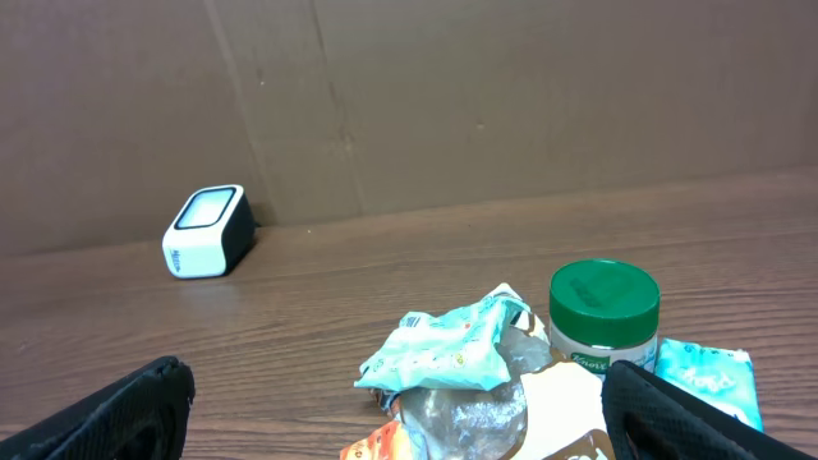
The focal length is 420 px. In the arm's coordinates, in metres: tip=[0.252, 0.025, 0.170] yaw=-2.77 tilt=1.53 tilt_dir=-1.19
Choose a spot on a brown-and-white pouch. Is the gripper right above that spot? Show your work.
Brown-and-white pouch: pixel (561, 409)
Where the gripper would land: below the image
Gap right in the image ≈ 0.065 m
Gap up in the image ≈ 0.094 m
Image right, in the arm's axes = (cos(yaw), sin(yaw)) = (cos(-2.77), sin(-2.77)) = (-0.932, -0.363)
Image up, in the arm's axes = (-sin(yaw), cos(yaw)) = (0.363, -0.932)
Move = gap right × image right + gap up × image up = 0.065 × (-0.932, -0.363) + 0.094 × (0.363, -0.932) = (-0.026, -0.111) m
Target = tip + move = (0.252, 0.025) + (-0.026, -0.111) = (0.226, -0.086) m
Length of the move = √((-0.026)² + (-0.111)²) = 0.114 m
Lined up (within 0.02 m)? 0.114 ≥ 0.02, so no
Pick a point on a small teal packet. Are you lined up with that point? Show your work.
Small teal packet: pixel (709, 376)
Where the gripper would land: below the image
Gap right in the image ≈ 0.164 m
Gap up in the image ≈ 0.118 m
Image right, in the arm's axes = (cos(yaw), sin(yaw)) = (cos(-2.77), sin(-2.77)) = (-0.932, -0.363)
Image up, in the arm's axes = (-sin(yaw), cos(yaw)) = (0.363, -0.932)
Move = gap right × image right + gap up × image up = 0.164 × (-0.932, -0.363) + 0.118 × (0.363, -0.932) = (-0.110, -0.170) m
Target = tip + move = (0.252, 0.025) + (-0.110, -0.170) = (0.142, -0.145) m
Length of the move = √((-0.110)² + (-0.170)²) = 0.202 m
Lined up (within 0.02 m)? 0.202 ≥ 0.02, so no
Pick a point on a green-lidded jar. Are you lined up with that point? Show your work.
Green-lidded jar: pixel (602, 313)
Where the gripper would land: below the image
Gap right in the image ≈ 0.100 m
Gap up in the image ≈ 0.127 m
Image right, in the arm's axes = (cos(yaw), sin(yaw)) = (cos(-2.77), sin(-2.77)) = (-0.932, -0.363)
Image up, in the arm's axes = (-sin(yaw), cos(yaw)) = (0.363, -0.932)
Move = gap right × image right + gap up × image up = 0.100 × (-0.932, -0.363) + 0.127 × (0.363, -0.932) = (-0.047, -0.155) m
Target = tip + move = (0.252, 0.025) + (-0.047, -0.155) = (0.205, -0.130) m
Length of the move = √((-0.047)² + (-0.155)²) = 0.162 m
Lined up (within 0.02 m)? 0.162 ≥ 0.02, so no
